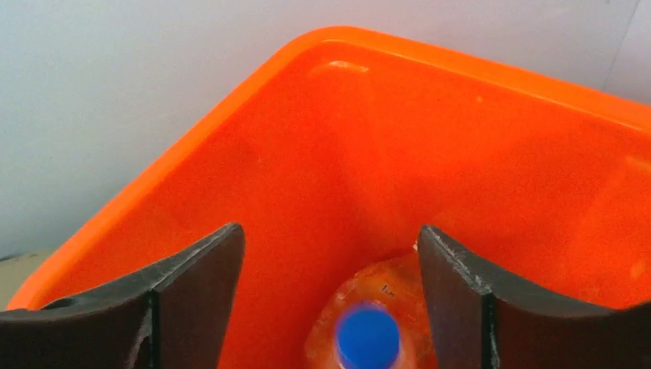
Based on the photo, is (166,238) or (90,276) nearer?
(90,276)

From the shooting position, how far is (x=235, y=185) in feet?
0.98

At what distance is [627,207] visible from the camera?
227 mm

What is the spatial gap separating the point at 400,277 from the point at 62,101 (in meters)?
0.38

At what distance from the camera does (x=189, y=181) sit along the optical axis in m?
0.27

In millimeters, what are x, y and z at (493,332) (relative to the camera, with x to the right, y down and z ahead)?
(32, 28, 73)

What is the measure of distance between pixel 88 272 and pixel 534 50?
18.06 inches

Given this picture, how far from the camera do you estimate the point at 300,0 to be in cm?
34.8

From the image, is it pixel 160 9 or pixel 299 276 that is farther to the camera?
pixel 299 276

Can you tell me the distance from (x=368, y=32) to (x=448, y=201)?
0.17 m

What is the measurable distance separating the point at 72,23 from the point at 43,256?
290 millimetres

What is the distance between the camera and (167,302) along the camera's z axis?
90mm

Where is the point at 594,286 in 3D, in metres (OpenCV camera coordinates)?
(0.200, 0.076, 0.280)

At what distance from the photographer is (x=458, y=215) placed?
0.36 meters

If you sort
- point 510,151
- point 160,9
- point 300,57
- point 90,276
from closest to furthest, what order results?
point 90,276, point 510,151, point 300,57, point 160,9

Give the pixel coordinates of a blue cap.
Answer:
(368, 349)

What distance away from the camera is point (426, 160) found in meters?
0.34

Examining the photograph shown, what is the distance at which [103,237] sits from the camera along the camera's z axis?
0.24 m
